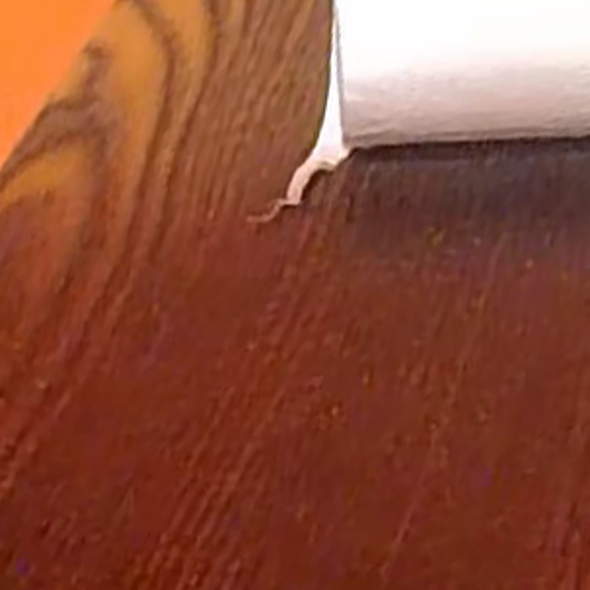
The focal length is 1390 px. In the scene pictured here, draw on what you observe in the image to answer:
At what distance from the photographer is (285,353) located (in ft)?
0.954

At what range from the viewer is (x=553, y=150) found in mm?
321

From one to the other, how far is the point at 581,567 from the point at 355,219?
9.7 cm

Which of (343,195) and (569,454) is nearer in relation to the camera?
(569,454)

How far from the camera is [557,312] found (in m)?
0.292

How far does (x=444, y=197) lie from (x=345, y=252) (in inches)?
1.09

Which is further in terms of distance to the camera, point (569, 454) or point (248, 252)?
point (248, 252)

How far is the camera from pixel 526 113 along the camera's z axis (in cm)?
31.1

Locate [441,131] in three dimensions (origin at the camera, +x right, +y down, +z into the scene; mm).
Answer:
(33, -37, 318)

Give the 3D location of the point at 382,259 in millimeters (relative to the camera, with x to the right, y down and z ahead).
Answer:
(19, -8, 306)

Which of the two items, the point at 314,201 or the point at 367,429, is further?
the point at 314,201

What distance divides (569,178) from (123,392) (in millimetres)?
113

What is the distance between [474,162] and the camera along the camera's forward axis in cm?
32.3

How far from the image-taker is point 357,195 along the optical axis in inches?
12.51

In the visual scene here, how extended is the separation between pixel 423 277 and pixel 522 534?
64mm

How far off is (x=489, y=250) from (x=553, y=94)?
0.122ft

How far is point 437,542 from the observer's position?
0.262 m

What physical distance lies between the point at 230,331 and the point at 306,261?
0.025m

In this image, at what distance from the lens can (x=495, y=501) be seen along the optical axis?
0.875 feet

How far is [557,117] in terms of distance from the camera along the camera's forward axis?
312mm

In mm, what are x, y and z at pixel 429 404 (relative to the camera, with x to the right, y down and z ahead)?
(27, 22, 279)
